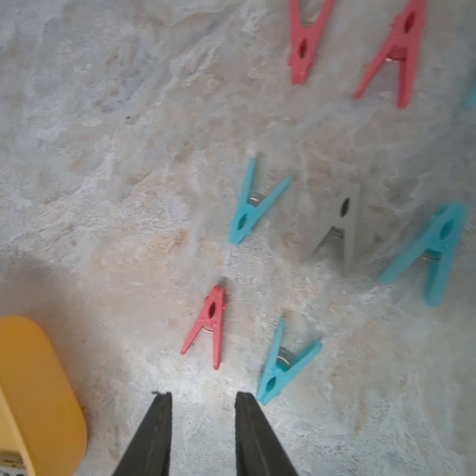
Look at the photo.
Operator: Measure the sideways offset of the grey clothespin @ <337, 220> from the jaws. I need it in cm.
Robot: Right by 8.6 centimetres.
Operator: Please give the horizontal and the vertical move that line up the jaws with the teal clothespin @ <438, 240>. I need it in cm.
Robot: Right by 13.2 centimetres, then up by 2.5 centimetres.
Operator: What is the lateral distance, with direction, from the gripper tips to the red clothespin @ <401, 47>? I need it in cm.
Robot: Right by 11.2 centimetres.
Operator: Along the gripper's pointing direction, how far is the fingertip plane from the red clothespin @ <401, 47>? I need it in cm.
Robot: About 12.5 centimetres.
Operator: In the wrist camera, up or down from the end effector centerline, how far is the grey clothespin @ <337, 220>? I need it in cm.
Robot: Up by 2.6 centimetres.
Operator: Teleop check — nudging the hand 20 centimetres forward, would it still be short of the grey clothespin @ <337, 220>? Write 1 for yes and 0 for no.
Robot: 0
